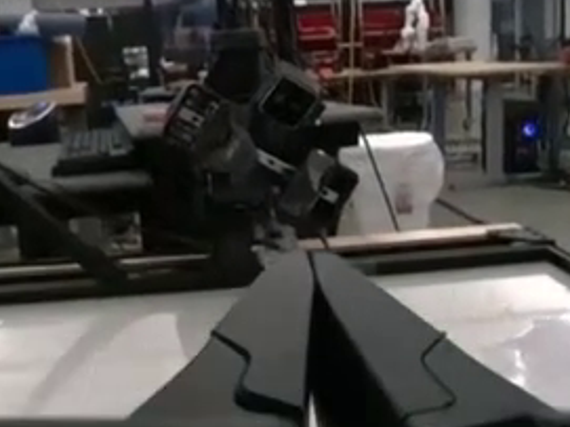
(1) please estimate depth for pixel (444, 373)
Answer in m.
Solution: 0.07
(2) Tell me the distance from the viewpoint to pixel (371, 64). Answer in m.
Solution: 5.78
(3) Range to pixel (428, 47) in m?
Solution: 5.80
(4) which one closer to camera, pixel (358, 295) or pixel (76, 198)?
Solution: pixel (358, 295)
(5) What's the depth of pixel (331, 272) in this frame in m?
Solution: 0.10
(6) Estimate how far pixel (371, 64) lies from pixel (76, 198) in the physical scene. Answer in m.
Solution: 4.77
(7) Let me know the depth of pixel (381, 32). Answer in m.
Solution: 5.85
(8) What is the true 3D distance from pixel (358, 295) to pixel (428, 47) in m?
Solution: 6.00
